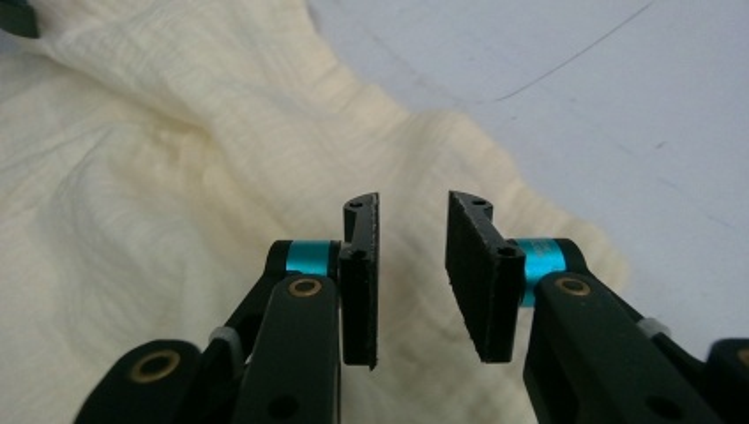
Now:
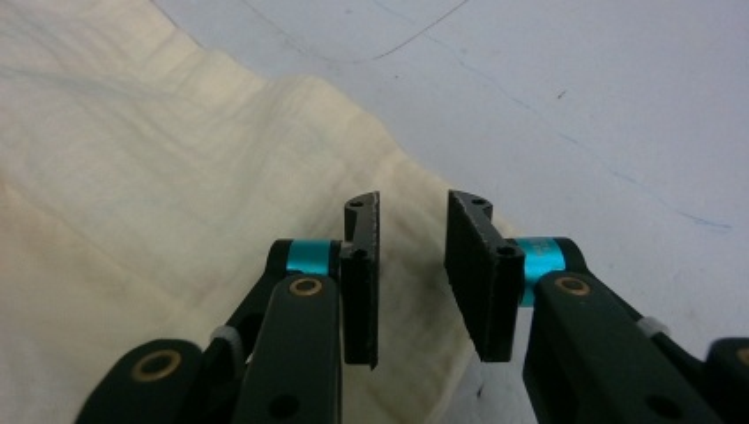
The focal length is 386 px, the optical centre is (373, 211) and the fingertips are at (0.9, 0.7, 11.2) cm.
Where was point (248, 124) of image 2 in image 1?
[398, 147]
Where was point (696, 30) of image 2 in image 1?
out of view
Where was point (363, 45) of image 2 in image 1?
[484, 88]
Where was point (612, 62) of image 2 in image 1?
[709, 118]
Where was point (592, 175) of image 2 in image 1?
[688, 216]
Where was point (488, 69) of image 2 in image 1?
[595, 117]
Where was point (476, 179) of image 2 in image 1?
[585, 209]
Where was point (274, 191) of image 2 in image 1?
[428, 204]
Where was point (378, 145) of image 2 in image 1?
[507, 173]
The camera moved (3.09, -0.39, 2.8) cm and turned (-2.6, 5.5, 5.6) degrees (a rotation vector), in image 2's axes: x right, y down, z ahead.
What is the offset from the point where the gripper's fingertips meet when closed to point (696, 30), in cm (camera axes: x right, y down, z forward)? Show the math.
Same point in image 1: out of view, so can't triangulate
Depth by eye ≈ 13.9 cm
Right of the camera ≈ 11.8 cm
Down from the camera ≈ -6.6 cm
From the fingertips = (right, down, depth) - fingertips = (11.8, -6.6, 13.9) - (0.9, 0.7, 11.2) = (10.9, -7.3, 2.7) cm
Is that point where the fingertips would close? no
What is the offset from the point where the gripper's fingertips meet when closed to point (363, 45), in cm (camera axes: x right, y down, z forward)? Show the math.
Same point in image 1: (484, 88)
Lens distortion: small
Without the rotation = (484, 88) rotated by (2.6, -5.5, -5.6) degrees = (433, 63)
Parallax in x = 433 - 363 = 70 px
Pixels from centre = 433 - 373 = 60 px
Depth = (focal length × move right - pixels from centre × move ahead) / parallax = (386 × 3.09 - 60 × 2.8) / 70 = (1192.74 - 168) / 70 = 1024.74 / 70 = 14.6 cm
Right of the camera = (x - centre x) × depth / focal length = (363 - 373) × 14.6 / 386 = -0.4 cm
Down from the camera = (y - centre y) × depth / focal length = (45 - 211) × 14.6 / 386 = -6.3 cm
From the fingertips = (right, down, depth) - fingertips = (-0.4, -6.3, 14.6) - (0.9, 0.7, 11.2) = (-1.3, -7.0, 3.4) cm
Is that point where the fingertips would close? no
